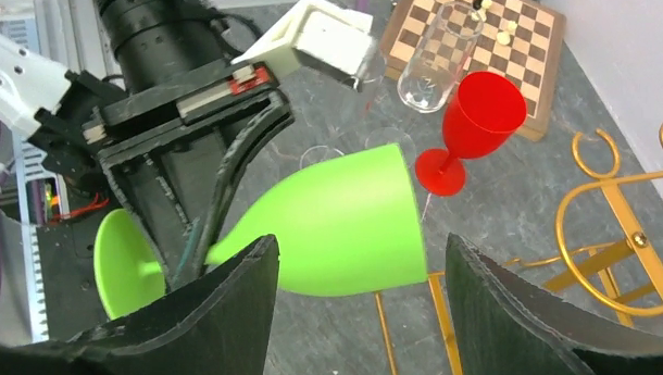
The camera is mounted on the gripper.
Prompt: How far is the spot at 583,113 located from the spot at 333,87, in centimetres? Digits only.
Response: 42

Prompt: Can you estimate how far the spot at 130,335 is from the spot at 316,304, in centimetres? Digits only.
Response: 48

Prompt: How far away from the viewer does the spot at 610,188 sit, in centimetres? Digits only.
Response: 27

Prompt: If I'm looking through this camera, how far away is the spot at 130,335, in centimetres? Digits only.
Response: 7

